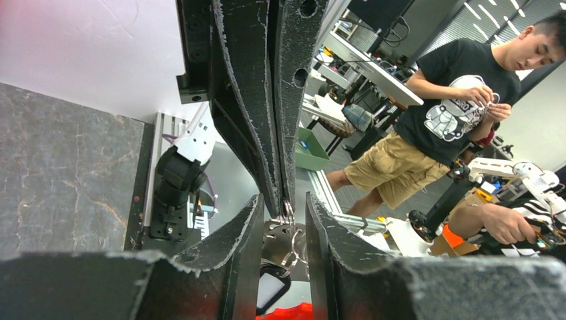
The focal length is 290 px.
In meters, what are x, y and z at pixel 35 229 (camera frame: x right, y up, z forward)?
(-0.395, -0.108, 0.446)

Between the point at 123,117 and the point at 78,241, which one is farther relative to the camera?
the point at 123,117

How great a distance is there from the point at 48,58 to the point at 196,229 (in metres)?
0.50

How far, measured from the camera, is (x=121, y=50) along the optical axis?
66.5 cm

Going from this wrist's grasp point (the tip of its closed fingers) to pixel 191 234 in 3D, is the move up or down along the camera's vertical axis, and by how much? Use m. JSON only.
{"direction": "down", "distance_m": 0.132}

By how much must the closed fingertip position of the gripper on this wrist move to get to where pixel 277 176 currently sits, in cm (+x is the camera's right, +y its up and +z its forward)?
(-0.4, 1.0, 0.9)

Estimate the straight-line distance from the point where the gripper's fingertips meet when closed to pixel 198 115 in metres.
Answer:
0.40

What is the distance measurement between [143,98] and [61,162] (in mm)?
269

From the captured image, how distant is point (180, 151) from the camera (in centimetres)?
51.2

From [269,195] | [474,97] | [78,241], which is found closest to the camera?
[269,195]

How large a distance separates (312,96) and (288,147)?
1432 millimetres

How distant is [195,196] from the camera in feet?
2.17

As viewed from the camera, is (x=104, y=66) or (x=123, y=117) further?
(x=123, y=117)

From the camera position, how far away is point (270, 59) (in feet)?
0.45

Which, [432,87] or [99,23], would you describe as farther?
[432,87]

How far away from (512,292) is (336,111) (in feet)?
4.99

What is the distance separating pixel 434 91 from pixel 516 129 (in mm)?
3278

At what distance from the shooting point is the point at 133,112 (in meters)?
0.76

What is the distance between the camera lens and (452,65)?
123.8cm

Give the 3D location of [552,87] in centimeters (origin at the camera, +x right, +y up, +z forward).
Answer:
(312.3, 86.3, 336.8)

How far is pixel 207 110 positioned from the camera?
50.2 centimetres

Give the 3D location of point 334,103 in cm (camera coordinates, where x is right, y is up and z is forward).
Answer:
(24.5, 29.7, 150.1)

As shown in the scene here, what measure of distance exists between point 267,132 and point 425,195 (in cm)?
400.4

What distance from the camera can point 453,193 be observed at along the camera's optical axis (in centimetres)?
76.4

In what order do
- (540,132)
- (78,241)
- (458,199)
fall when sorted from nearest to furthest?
(78,241)
(458,199)
(540,132)

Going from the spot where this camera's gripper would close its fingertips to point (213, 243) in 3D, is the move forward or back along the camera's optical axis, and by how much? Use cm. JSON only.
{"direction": "back", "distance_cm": 6.6}

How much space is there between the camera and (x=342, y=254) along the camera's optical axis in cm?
7.2
